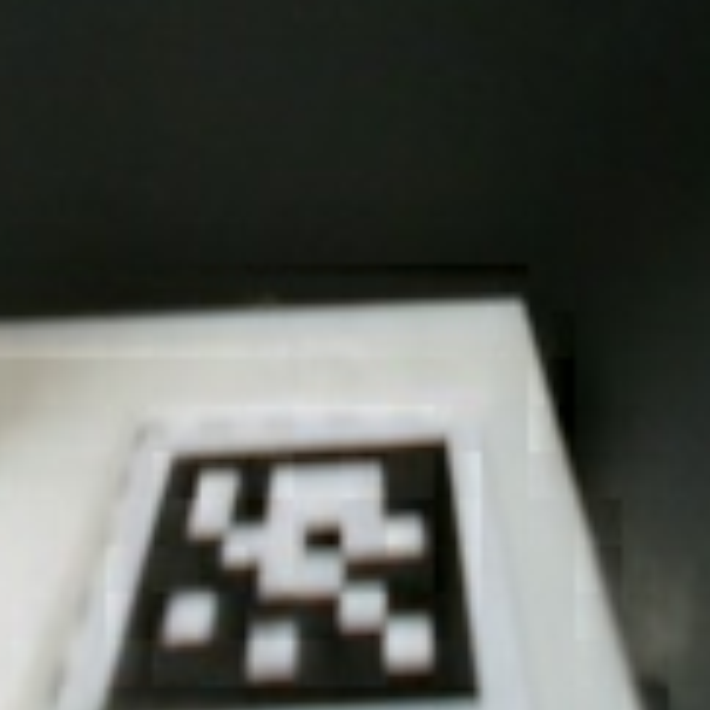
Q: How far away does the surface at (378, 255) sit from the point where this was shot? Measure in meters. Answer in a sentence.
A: The distance between the lens and the surface at (378, 255) is 0.091 m.
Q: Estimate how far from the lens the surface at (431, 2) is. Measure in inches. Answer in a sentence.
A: The estimated depth of the surface at (431, 2) from the camera is 3.4 in.
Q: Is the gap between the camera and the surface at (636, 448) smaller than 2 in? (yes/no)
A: No
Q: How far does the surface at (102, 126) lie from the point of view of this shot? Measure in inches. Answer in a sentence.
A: The camera sees the surface at (102, 126) at a depth of 3.6 in.
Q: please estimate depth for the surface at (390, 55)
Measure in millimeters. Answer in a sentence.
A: The surface at (390, 55) sits 87 mm from the camera.
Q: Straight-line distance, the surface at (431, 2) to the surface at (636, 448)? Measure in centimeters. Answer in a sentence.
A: The vector from the surface at (431, 2) to the surface at (636, 448) has a length of 3.3 cm.
